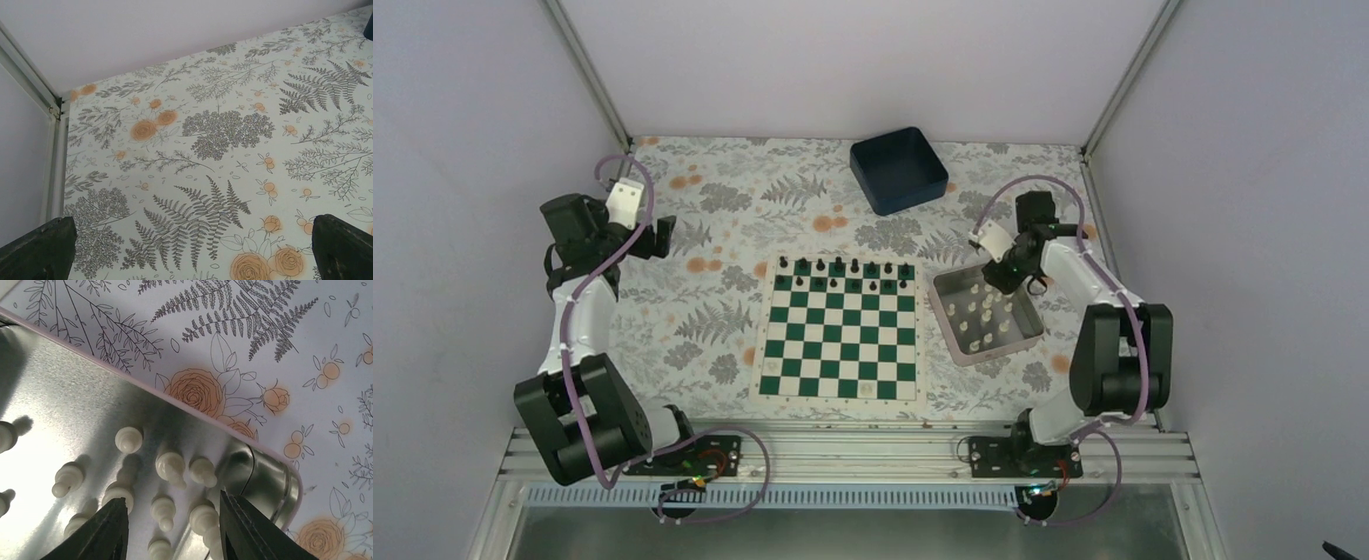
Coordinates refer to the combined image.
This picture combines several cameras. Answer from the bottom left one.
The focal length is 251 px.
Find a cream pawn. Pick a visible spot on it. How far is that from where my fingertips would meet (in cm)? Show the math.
Where the fingertips would meet: at (179, 511), depth: about 9.5 cm
Cream pawn: at (163, 509), depth: about 15.4 cm
Ahead = object depth - fingertip depth = 15.4 - 9.5 = 5.9 cm
Right of the fingertips: about -0.9 cm
Down from the fingertips: about 2.0 cm
Total distance = sqrt(ahead^2 + right^2 + down^2) = sqrt(5.9^2 + (-0.9)^2 + 2.0^2) = 6.3 cm
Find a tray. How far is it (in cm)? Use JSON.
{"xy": [61, 378], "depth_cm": 14.6}
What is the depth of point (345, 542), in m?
0.19
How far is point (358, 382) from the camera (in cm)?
17.5
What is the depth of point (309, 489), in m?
0.18
